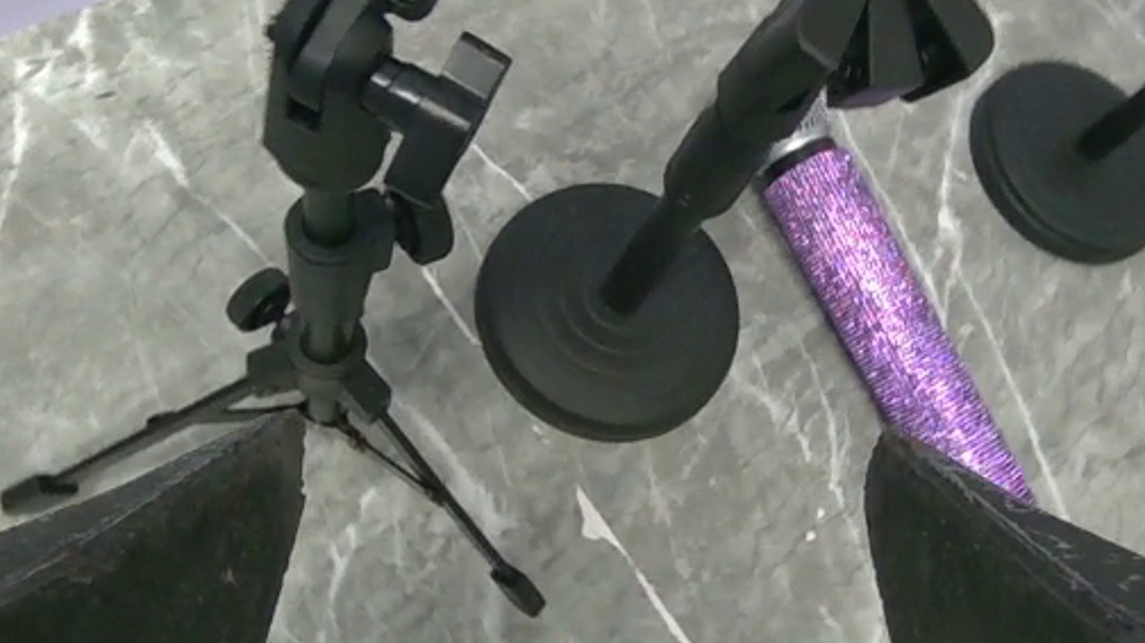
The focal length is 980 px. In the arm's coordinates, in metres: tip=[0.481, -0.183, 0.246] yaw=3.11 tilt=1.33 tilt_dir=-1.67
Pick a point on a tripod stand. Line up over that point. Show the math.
Tripod stand: at (339, 266)
Going straight down, the gripper lands at: (438, 634)
Error right in the image ≈ -0.043 m
Error up in the image ≈ 0.056 m
Image right, in the arm's axes = (cos(yaw), sin(yaw)) = (cos(3.11), sin(3.11)) = (-1.000, 0.032)
Image up, in the arm's axes = (-sin(yaw), cos(yaw)) = (-0.032, -1.000)
Move = error right × image right + error up × image up = -0.043 × (-1.000, 0.032) + 0.056 × (-0.032, -1.000) = (0.041, -0.057) m
Goal = tip + move = (0.481, -0.183) + (0.041, -0.057) = (0.522, -0.240) m
Length of the move = √(0.041² + (-0.057)²) = 0.070 m
Lined up before the move (within 0.02 m)? 0.070 ≥ 0.02, so no
